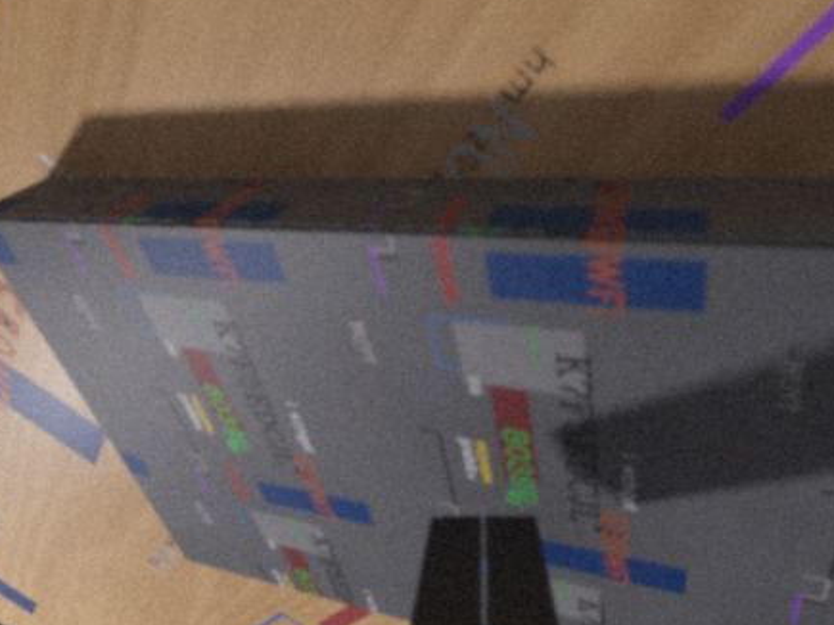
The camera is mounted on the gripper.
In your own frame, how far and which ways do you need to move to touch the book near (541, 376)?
10 mm to the right, 34 mm up and 1 mm forward, relative to the hand.

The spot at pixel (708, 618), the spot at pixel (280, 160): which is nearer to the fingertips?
Closer one's the spot at pixel (708, 618).

